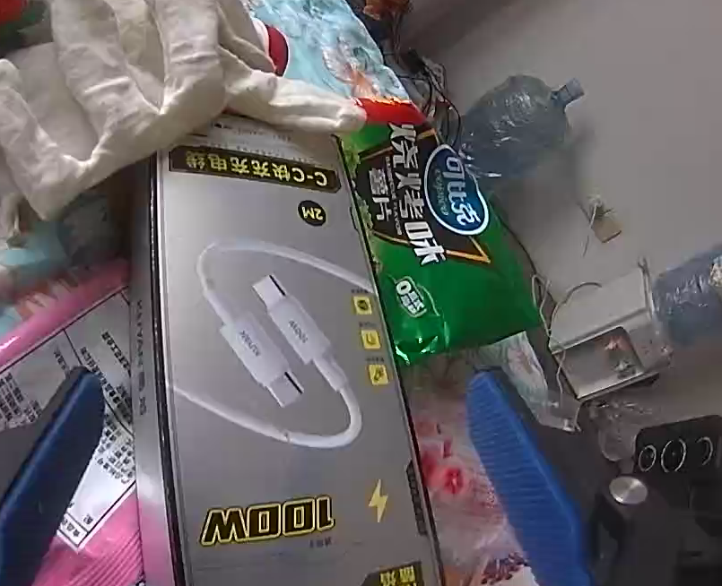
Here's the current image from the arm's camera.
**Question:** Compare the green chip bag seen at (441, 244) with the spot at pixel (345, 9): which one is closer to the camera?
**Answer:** green chip bag seen at (441, 244)

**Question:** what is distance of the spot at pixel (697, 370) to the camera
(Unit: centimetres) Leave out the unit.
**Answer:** 173

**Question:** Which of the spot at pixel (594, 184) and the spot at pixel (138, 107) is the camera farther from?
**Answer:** spot at pixel (594, 184)

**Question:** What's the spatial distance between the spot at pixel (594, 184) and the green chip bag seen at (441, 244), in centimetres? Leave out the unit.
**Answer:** 160

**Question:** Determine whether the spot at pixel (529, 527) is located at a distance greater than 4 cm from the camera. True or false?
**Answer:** True

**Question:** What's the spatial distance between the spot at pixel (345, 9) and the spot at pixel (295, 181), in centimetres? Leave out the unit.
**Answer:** 29

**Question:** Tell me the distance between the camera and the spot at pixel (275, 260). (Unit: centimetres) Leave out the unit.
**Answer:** 18

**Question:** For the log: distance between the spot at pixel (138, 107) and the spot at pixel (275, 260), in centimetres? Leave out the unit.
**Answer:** 7

